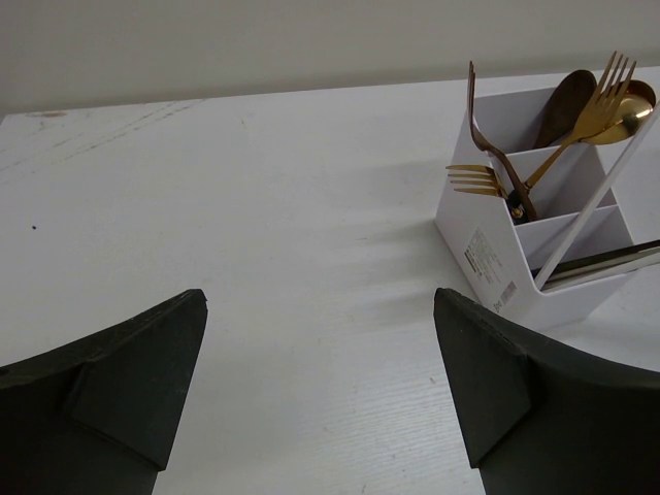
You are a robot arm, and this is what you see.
Please give distance of the surface at (260, 126) from the surface at (291, 305). (in inches)
10.1 in

Work out how far the surface at (277, 316) is from the surface at (302, 46). (in inches)
14.4 in

How far from the camera would you say the surface at (627, 250) is in inches?
11.2 in

